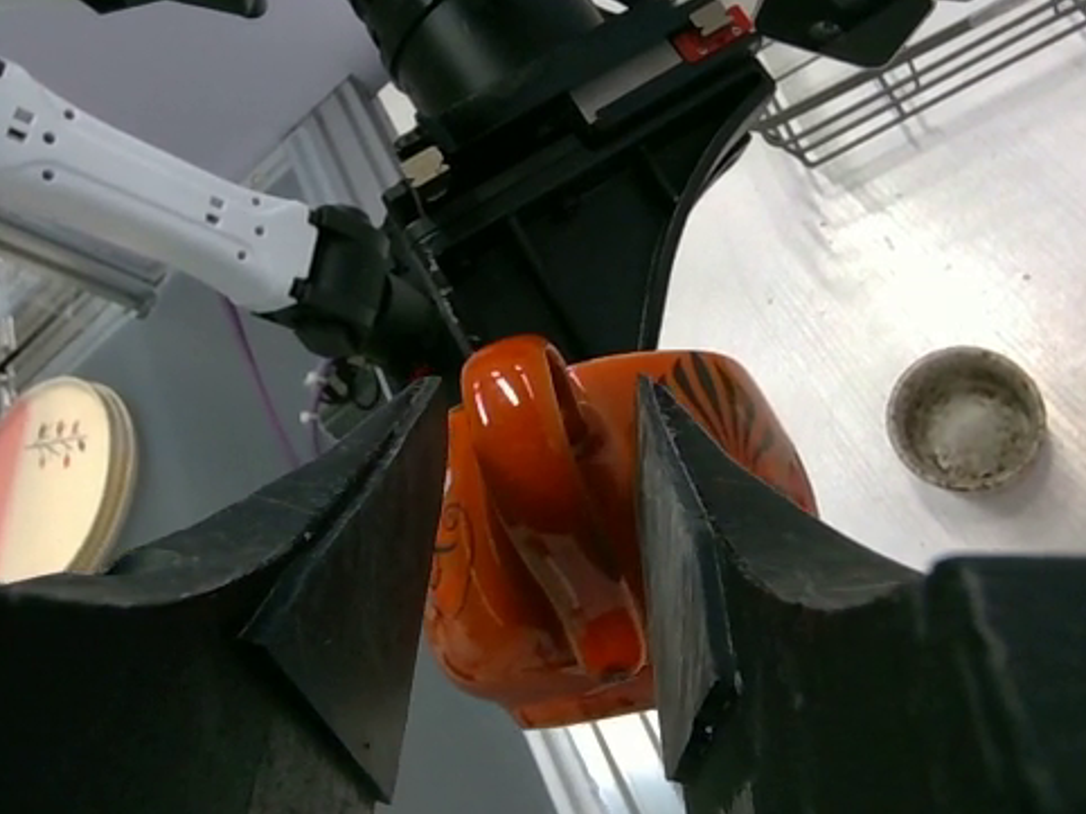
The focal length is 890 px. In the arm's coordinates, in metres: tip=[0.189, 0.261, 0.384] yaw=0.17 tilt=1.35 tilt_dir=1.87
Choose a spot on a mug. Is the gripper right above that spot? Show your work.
Mug: at (537, 587)
Going straight down, the gripper lands at: (930, 604)
Gap right in the image: about -0.003 m
Gap up in the image: about -0.029 m
Image right, in the arm's axes = (cos(yaw), sin(yaw)) = (cos(0.17), sin(0.17)) = (0.986, 0.169)
Image up, in the arm's axes = (-sin(yaw), cos(yaw)) = (-0.169, 0.986)
Move = gap right * image right + gap up * image up = -0.003 * (0.986, 0.169) + (-0.029) * (-0.169, 0.986) = (0.002, -0.029) m
New position = tip + move = (0.189, 0.261) + (0.002, -0.029) = (0.191, 0.232) m
Length of the move = sqrt(0.002^2 + (-0.029)^2) = 0.029 m
Lined up (within 0.02 m)? 0.029 >= 0.02, so no
